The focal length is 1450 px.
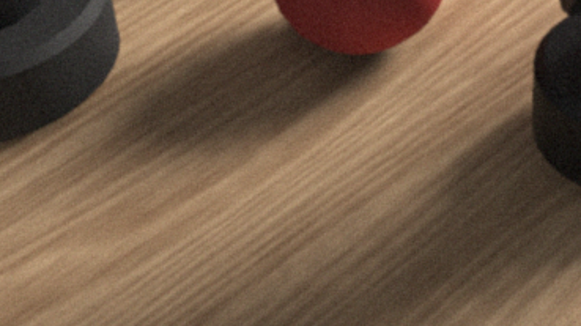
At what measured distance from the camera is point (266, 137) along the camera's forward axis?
1.773ft

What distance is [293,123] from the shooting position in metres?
0.545

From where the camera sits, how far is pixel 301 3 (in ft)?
1.785

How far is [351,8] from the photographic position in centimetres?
53.6

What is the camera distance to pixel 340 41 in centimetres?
55.0
